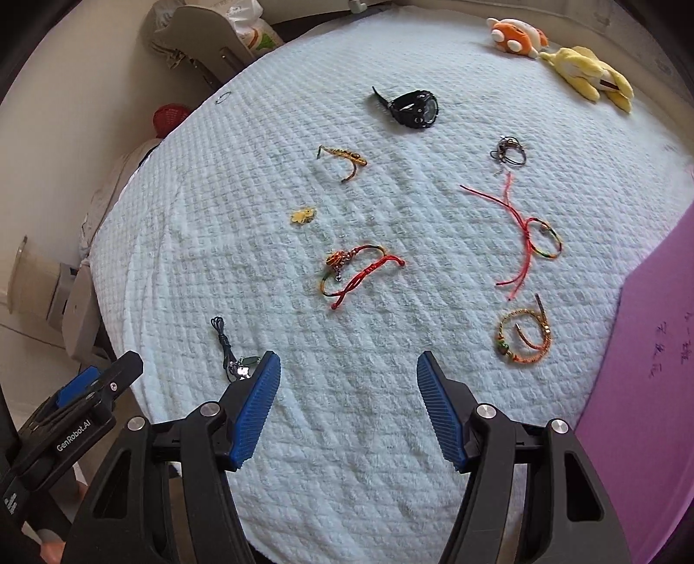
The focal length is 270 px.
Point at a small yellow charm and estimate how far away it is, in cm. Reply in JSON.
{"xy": [302, 215], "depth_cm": 29.9}
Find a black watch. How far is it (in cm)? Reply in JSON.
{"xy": [412, 108], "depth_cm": 28.5}
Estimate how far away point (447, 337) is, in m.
0.22
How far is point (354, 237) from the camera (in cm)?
27.5
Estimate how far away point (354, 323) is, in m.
0.25
